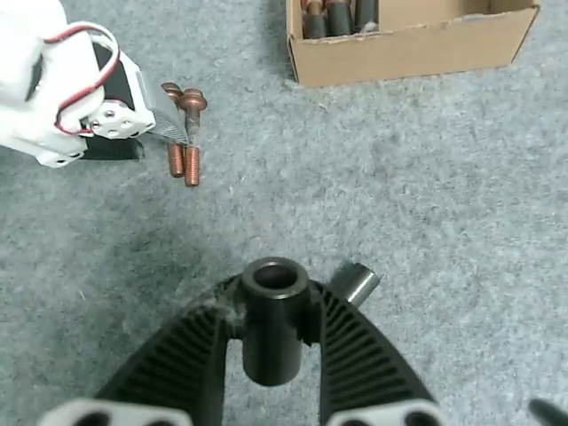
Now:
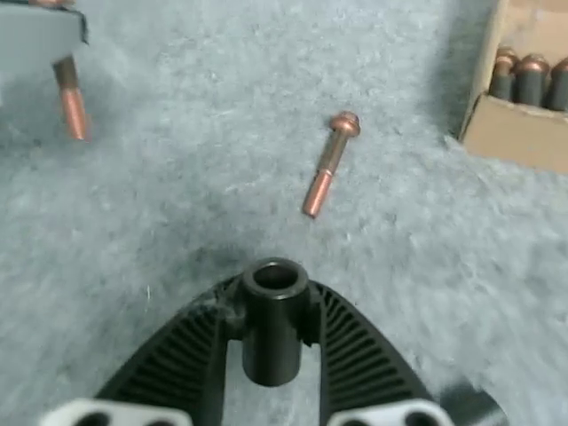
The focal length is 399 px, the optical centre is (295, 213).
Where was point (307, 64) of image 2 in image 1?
[156, 55]
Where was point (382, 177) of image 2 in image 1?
[246, 132]
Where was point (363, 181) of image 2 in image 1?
[232, 141]
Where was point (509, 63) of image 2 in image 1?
[319, 2]
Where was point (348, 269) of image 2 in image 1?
[238, 215]
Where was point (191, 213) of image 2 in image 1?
[96, 219]
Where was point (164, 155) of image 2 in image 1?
[55, 180]
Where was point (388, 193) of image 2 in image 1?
[254, 144]
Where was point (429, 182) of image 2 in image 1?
[284, 123]
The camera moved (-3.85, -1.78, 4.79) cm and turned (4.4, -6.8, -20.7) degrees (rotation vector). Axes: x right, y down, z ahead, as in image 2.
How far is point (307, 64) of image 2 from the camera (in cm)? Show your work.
In image 1: (156, 55)
Lens distortion: small
Without the rotation = (156, 55) rotated by (-4.4, 6.8, 20.7) degrees = (265, 64)
Disparity in x = 265 - 307 = -42 px
Pixels from centre = 265 - 295 = -30 px
Depth = (focal length · move right - pixels from centre · move ahead) / disparity = (399 · (-3.85) - (-30) · 4.79) / (-42) = (-1536.15 - (-143.7)) / (-42) = -1392.45 / (-42) = 33.2 cm
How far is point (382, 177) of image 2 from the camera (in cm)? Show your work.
In image 1: (246, 132)
Lens distortion: small
Without the rotation = (246, 132) rotated by (-4.4, 6.8, 20.7) degrees = (319, 160)
Disparity in x = 319 - 382 = -63 px
Pixels from centre = 319 - 295 = 24 px
Depth = (focal length · move right - pixels from centre · move ahead) / disparity = (399 · (-3.85) - 24 · 4.79) / (-63) = (-1536.15 - 114.96) / (-63) = -1651.11 / (-63) = 26.2 cm
